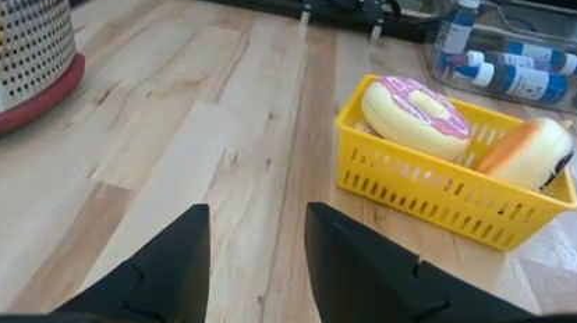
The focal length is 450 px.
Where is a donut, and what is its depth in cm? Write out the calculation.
Location: (414, 116)
Edges: (364, 94), (470, 139)
Apparent size = √((470 − 364)² + (139 − 94)²) = 115 px
True size ≈ 8.1 cm
Distance = focal length × true size / apparent size = 450 × 8.1 / 115 = 31.7 cm
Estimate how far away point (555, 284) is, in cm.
29.1
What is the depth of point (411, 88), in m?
0.355
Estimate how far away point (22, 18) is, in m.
0.331
